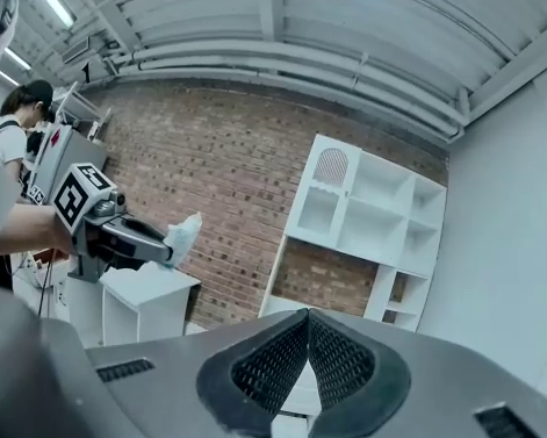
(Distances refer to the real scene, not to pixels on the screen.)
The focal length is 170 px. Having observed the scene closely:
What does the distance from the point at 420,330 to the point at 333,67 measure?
235.0 centimetres

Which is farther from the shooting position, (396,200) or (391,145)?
(391,145)

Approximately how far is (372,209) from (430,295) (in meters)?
0.970

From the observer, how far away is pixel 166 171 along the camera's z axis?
1512 mm

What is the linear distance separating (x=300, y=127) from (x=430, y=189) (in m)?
1.164

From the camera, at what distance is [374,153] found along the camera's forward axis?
1.286 m

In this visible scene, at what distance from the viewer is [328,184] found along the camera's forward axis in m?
0.981

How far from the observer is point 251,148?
4.676ft

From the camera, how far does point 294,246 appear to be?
1277mm

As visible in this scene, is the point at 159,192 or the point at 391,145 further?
the point at 159,192

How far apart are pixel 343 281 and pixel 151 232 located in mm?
1249

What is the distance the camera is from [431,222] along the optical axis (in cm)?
94.6

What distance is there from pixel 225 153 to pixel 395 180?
1369 millimetres

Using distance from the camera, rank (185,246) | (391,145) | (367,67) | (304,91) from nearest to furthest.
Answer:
(185,246) < (367,67) < (391,145) < (304,91)

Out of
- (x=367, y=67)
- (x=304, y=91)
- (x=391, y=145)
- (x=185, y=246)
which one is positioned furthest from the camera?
(x=304, y=91)

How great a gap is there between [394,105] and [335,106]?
0.531m

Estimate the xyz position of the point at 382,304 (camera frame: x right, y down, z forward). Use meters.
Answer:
(0.652, 0.535, 0.871)

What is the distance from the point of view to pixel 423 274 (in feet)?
2.758

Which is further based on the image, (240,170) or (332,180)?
(240,170)

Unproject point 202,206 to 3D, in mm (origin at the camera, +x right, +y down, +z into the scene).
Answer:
(-573, -104, 1415)

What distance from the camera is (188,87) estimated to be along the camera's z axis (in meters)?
1.631

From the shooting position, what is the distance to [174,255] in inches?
10.13

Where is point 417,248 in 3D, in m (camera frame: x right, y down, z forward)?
(1.058, 0.214, 1.020)
